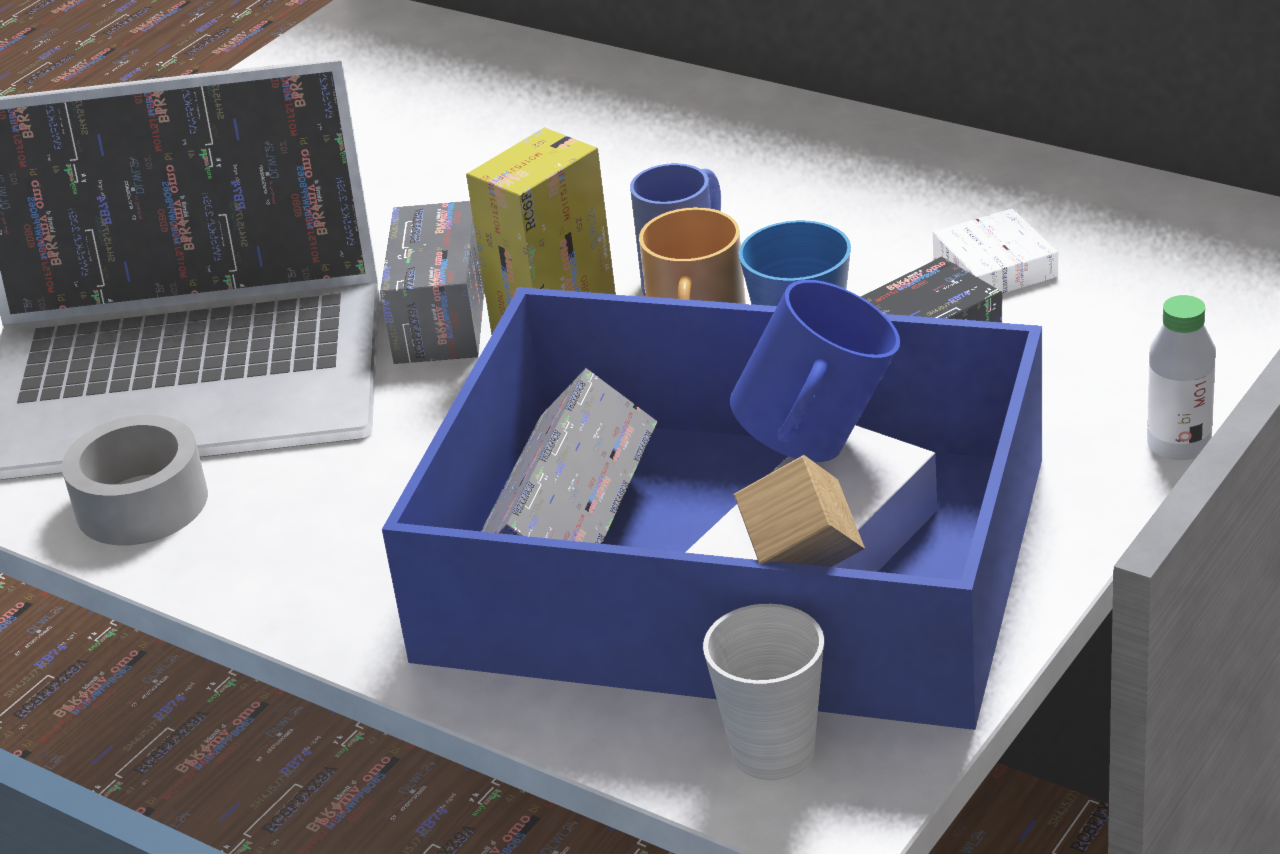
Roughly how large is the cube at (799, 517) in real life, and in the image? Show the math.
Real size: about 7.1 cm
Endpoints: (749, 537), (845, 499)
Apparent size = sqrt((845 - 749)^2 + (537 - 499)^2) = 103 px
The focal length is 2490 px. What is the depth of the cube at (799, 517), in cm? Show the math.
Depth = focal length * real size / apparent size = 2490 * 7.1 / 103 = 171.6 cm
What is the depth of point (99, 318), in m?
2.134
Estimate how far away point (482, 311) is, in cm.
210.3
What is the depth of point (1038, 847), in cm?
262.5
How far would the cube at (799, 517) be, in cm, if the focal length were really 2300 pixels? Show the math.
Depth = focal length * real size / apparent size = 2300 * 7.1 / 103 = 158.5 cm
